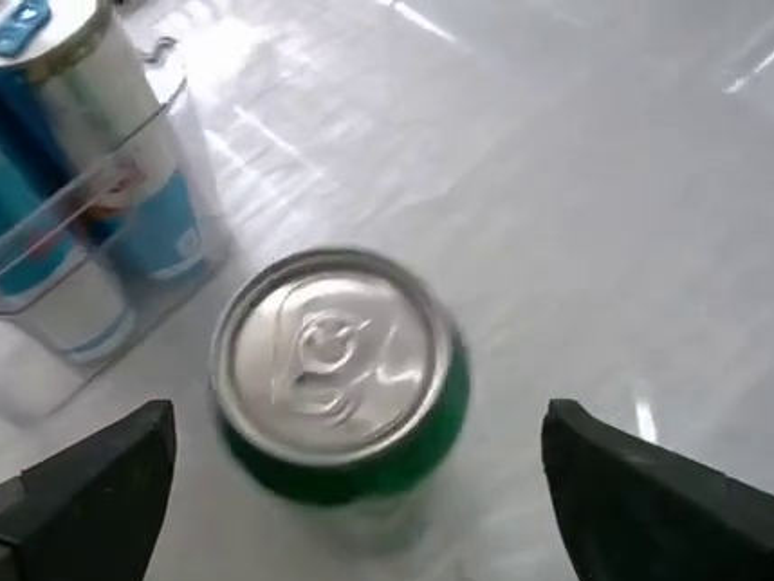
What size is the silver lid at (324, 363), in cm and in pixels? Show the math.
Actual size ≈ 5.5 cm
Opposite edges: (261, 448), (398, 266)
Apparent size = √((398 - 261)² + (448 - 266)²) = 228 px
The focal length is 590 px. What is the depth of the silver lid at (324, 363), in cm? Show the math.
Distance from the camera = focal length · actual size / apparent size = 590 · 5.5 / 228 = 14.2 cm
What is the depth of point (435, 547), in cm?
22.5
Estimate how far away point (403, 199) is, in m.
0.30
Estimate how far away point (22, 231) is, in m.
0.20
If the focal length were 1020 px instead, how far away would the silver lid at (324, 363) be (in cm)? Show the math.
Distance from the camera = focal length · actual size / apparent size = 1020 · 5.5 / 228 = 24.6 cm
